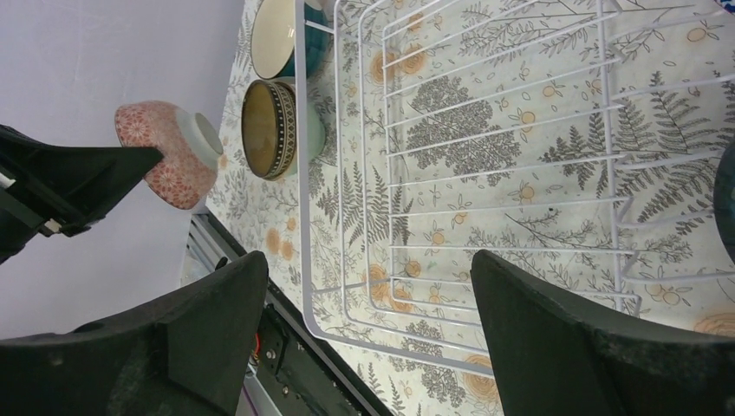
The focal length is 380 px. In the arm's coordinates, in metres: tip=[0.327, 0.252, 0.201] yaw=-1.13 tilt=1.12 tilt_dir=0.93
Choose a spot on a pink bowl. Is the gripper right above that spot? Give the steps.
Pink bowl: at (182, 177)
Going straight down, the gripper lands at: (550, 242)
Error right in the picture ≈ -0.255 m
Error up in the picture ≈ 0.061 m
Picture right, in the arm's axes = (cos(yaw), sin(yaw)) = (cos(-1.13), sin(-1.13)) = (0.427, -0.904)
Picture up, in the arm's axes = (-sin(yaw), cos(yaw)) = (0.904, 0.427)
Move = error right × picture right + error up × picture up = -0.255 × (0.427, -0.904) + 0.061 × (0.904, 0.427) = (-0.054, 0.257) m
Target = tip + move = (0.327, 0.252) + (-0.054, 0.257) = (0.273, 0.509) m
Length of the move = √((-0.054)² + 0.257²) = 0.263 m
Lined up (within 0.02 m)? 0.263 ≥ 0.02, so no
